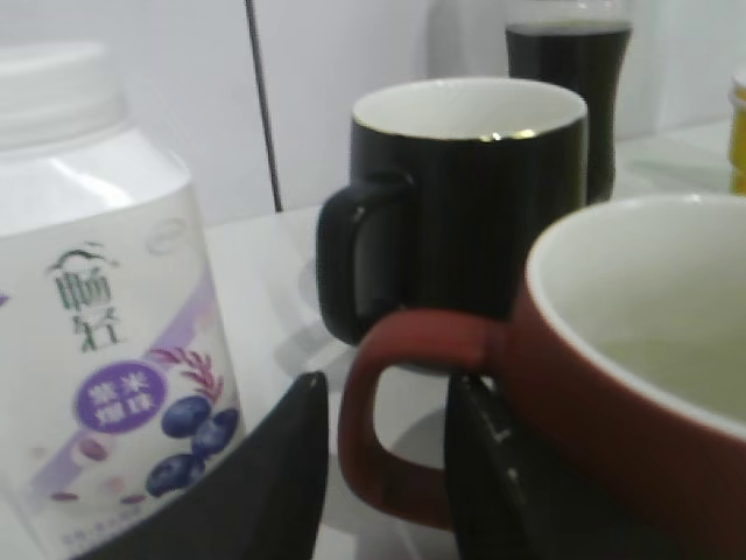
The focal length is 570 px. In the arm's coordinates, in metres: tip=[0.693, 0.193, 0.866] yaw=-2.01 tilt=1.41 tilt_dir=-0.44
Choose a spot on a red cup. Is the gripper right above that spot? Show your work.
Red cup: at (631, 385)
Spot straight below the gripper: (386, 428)
Gap right in the image ≈ 0.036 m
Gap up in the image ≈ -0.025 m (measured parallel to the ground, though from here the point appears above the landing spot)
Image right, in the arm's axes = (cos(yaw), sin(yaw)) = (cos(-2.01), sin(-2.01)) = (-0.425, -0.905)
Image up, in the arm's axes = (-sin(yaw), cos(yaw)) = (0.905, -0.425)
Move = gap right * image right + gap up * image up = 0.036 * (-0.425, -0.905) + (-0.025) * (0.905, -0.425) = (-0.038, -0.022) m
Goal = tip + move = (0.693, 0.193) + (-0.038, -0.022) = (0.655, 0.171) m
Distance to move = sqrt((-0.038)^2 + (-0.022)^2) = 0.044 m
Lined up (within 0.02 m)? 0.044 >= 0.02, so no
